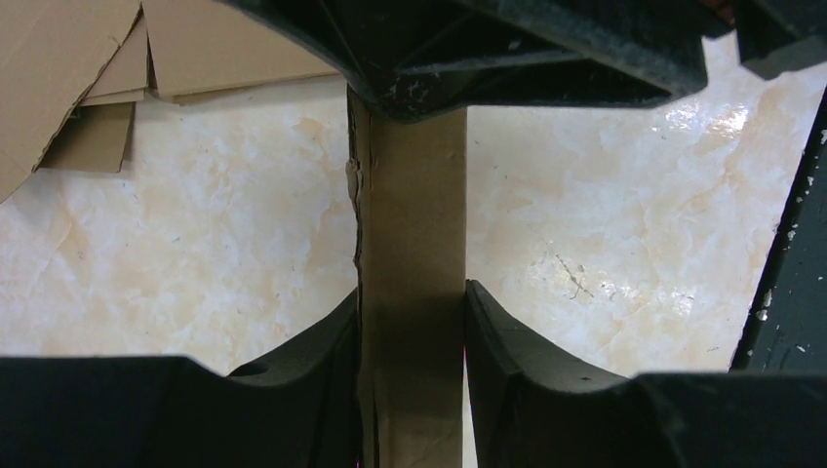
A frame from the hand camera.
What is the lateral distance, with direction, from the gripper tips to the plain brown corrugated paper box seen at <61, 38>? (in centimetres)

Estimate: 22.4 cm left.

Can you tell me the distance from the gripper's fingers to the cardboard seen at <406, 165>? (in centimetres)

4.8 cm from the fingertips.

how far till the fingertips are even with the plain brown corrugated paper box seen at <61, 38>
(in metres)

0.180 m forward.

